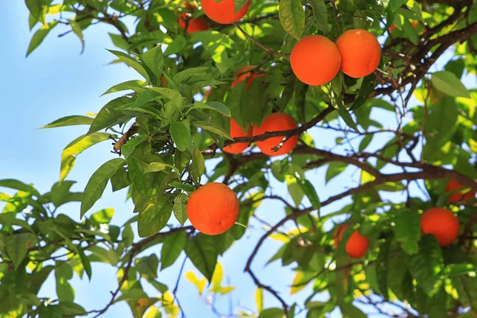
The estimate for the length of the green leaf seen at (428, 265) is 0.4 ft.
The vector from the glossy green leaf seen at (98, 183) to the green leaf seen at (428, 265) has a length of 2.3 ft.
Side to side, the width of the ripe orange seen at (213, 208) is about 0.2 ft.
